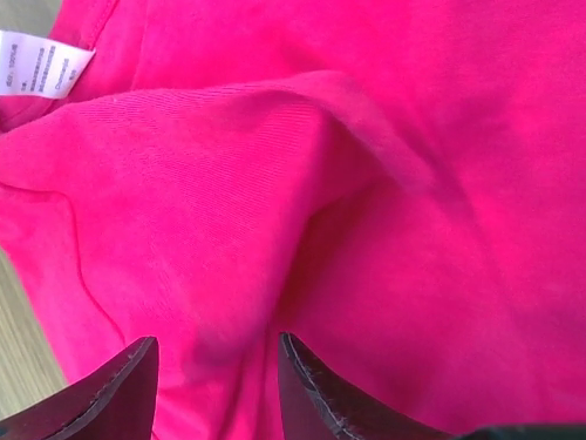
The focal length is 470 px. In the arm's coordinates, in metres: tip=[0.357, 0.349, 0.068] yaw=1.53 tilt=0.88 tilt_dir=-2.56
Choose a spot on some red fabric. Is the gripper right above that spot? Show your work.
Red fabric: pixel (365, 176)
Spot straight below the gripper: (230, 339)
Gap right in the image ~ 0.040 m
Gap up in the image ~ 0.052 m
Image right, in the arm's axes = (cos(yaw), sin(yaw)) = (cos(1.53), sin(1.53)) = (0.041, 0.999)
Image up, in the arm's axes = (-sin(yaw), cos(yaw)) = (-0.999, 0.041)
Move = gap right * image right + gap up * image up = 0.040 * (0.041, 0.999) + 0.052 * (-0.999, 0.041) = (-0.050, 0.042) m
Target = tip + move = (0.357, 0.349) + (-0.050, 0.042) = (0.307, 0.391) m
Length of the move = sqrt((-0.050)**2 + 0.042**2) = 0.065 m
Lined up (within 0.02 m)? 0.065 >= 0.02, so no
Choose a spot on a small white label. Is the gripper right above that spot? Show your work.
Small white label: pixel (34, 65)
Spot straight below the gripper: (230, 339)
Gap right in the image ~ -0.091 m
Gap up in the image ~ 0.099 m
Image right, in the arm's axes = (cos(yaw), sin(yaw)) = (cos(1.53), sin(1.53)) = (0.041, 0.999)
Image up, in the arm's axes = (-sin(yaw), cos(yaw)) = (-0.999, 0.041)
Move = gap right * image right + gap up * image up = -0.091 * (0.041, 0.999) + 0.099 * (-0.999, 0.041) = (-0.103, -0.087) m
Target = tip + move = (0.357, 0.349) + (-0.103, -0.087) = (0.254, 0.262) m
Length of the move = sqrt((-0.103)**2 + (-0.087)**2) = 0.135 m
Lined up (within 0.02 m)? 0.135 >= 0.02, so no
